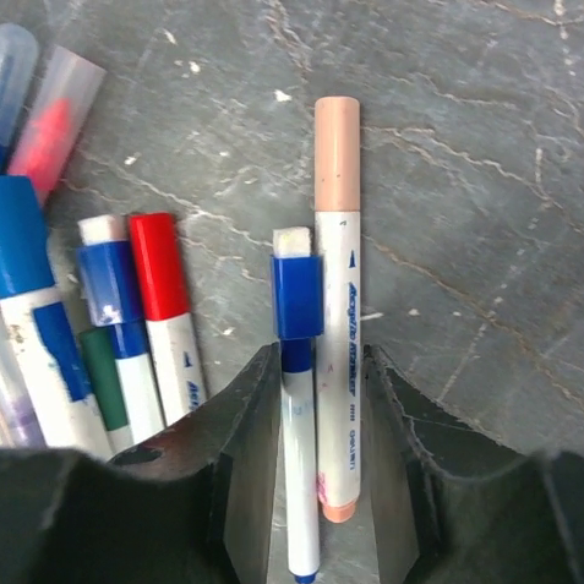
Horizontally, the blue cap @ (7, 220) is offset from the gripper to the left.
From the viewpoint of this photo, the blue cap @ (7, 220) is 14 centimetres away.
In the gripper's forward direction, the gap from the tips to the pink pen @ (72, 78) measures 5 centimetres.
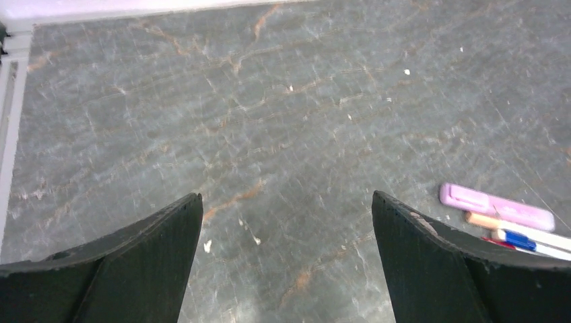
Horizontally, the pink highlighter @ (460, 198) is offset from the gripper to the right.
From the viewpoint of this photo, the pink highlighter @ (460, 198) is 30 centimetres away.
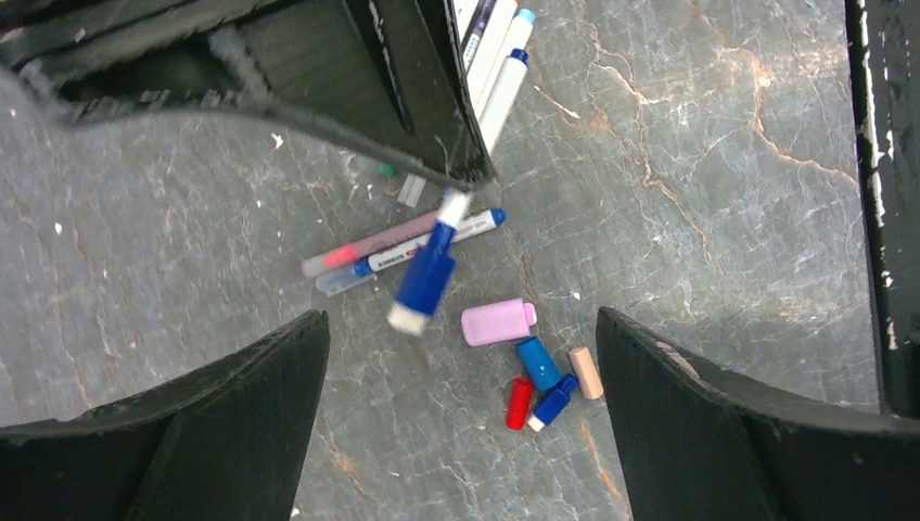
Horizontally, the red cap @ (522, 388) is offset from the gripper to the right.
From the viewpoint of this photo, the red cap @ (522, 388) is 29 centimetres away.
